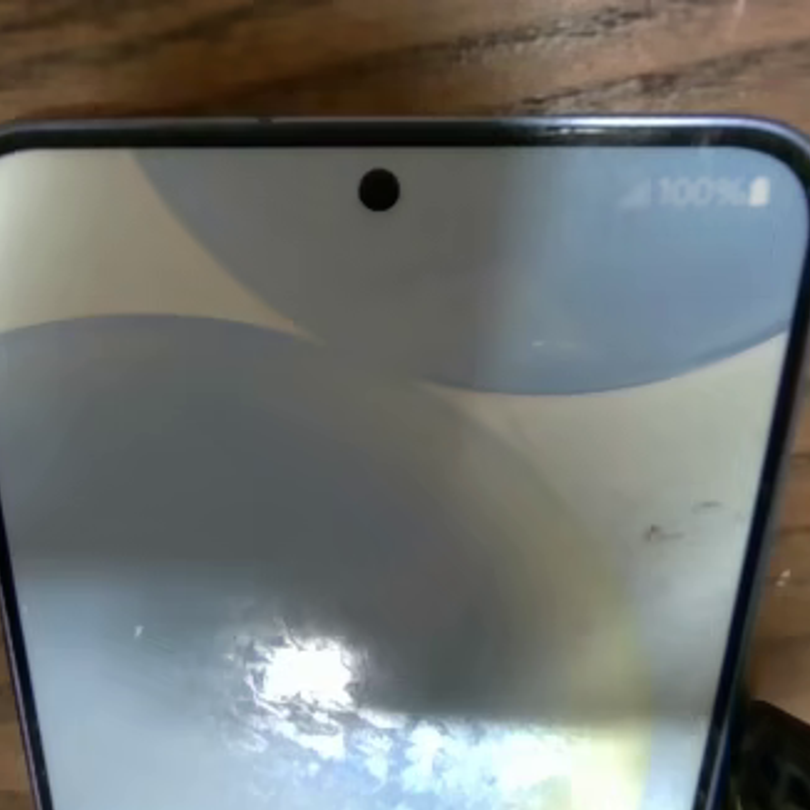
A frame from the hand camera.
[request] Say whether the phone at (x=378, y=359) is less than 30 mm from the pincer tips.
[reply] No.
